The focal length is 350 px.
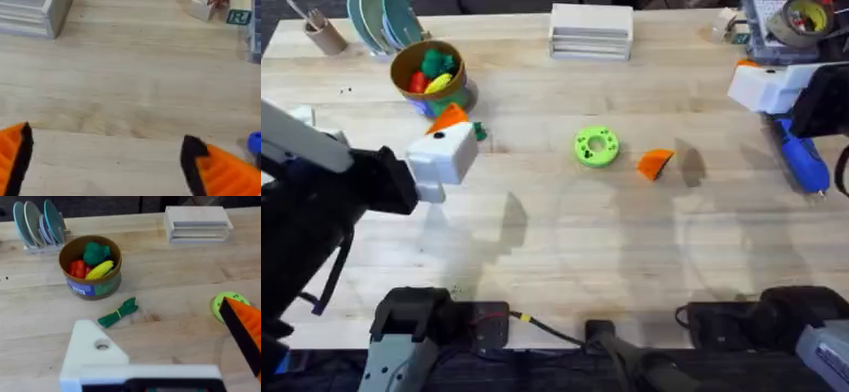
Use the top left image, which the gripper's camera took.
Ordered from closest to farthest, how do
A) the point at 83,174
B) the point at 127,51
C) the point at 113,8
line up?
1. the point at 83,174
2. the point at 127,51
3. the point at 113,8

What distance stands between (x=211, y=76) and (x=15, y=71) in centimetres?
27.0

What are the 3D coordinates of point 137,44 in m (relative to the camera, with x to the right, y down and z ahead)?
(0.009, -0.075, 0.511)

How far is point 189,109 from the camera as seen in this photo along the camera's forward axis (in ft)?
1.504

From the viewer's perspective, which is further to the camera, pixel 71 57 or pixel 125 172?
pixel 71 57

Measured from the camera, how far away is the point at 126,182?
409 mm

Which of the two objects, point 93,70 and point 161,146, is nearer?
point 161,146

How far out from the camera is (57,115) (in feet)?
1.486

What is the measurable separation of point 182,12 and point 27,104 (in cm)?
26.6

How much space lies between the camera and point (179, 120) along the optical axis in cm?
45.1

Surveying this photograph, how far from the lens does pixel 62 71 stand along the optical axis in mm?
488

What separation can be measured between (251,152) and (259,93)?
0.083 m

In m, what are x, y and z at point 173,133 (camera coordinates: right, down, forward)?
(0.052, 0.045, 0.441)

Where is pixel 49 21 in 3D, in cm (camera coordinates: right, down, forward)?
(-11.2, -10.4, 48.4)

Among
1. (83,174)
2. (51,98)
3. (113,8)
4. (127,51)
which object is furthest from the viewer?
(113,8)

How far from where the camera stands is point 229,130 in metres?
0.444

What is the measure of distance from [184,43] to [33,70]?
216mm

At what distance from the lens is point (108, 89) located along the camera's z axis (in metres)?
0.473

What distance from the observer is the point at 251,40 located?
0.479 m

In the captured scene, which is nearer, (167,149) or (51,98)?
(167,149)

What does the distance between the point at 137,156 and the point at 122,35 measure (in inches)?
7.44

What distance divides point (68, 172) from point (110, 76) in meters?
0.145

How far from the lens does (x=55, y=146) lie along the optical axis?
0.431 metres
